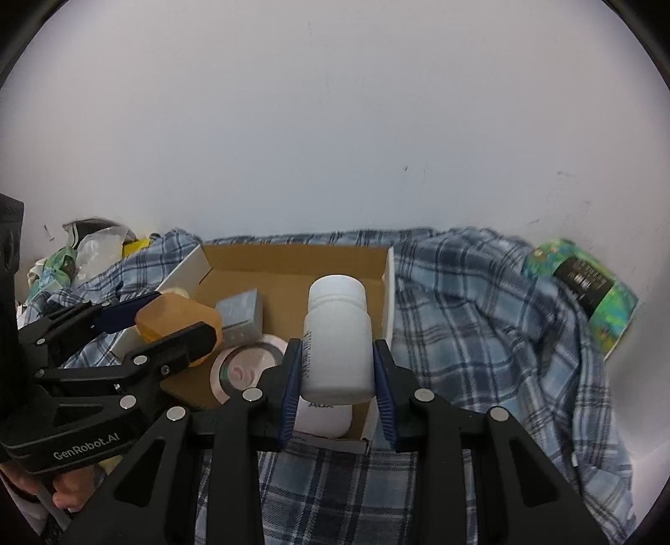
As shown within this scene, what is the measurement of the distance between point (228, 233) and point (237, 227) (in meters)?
0.024

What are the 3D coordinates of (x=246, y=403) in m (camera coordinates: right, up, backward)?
(-0.028, -0.039, -0.072)

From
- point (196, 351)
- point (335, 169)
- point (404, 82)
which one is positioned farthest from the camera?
point (335, 169)

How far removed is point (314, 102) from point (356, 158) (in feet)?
0.293

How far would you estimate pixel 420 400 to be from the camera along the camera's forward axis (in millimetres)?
72

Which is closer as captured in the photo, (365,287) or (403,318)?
(403,318)

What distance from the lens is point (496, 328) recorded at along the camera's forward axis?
0.631ft

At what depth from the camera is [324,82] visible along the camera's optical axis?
0.238m

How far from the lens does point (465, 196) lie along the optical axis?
30.1 cm

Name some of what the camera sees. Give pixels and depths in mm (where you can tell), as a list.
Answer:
- remote (323, 419): 147 mm
- rumpled blue plaid shirt (482, 336): 194 mm
- green patterned packet (586, 289)
- white plastic bottle (337, 331): 106 mm
- orange case (176, 323): 135 mm

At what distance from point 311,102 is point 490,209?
27.7 centimetres

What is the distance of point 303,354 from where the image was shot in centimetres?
10.7

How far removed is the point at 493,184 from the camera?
0.921 ft

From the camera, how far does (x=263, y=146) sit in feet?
0.982

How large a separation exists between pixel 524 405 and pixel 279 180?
0.368m

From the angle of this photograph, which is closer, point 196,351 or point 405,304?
point 196,351

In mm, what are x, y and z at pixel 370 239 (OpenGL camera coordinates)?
(49, 55, -339)

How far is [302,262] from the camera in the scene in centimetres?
28.0
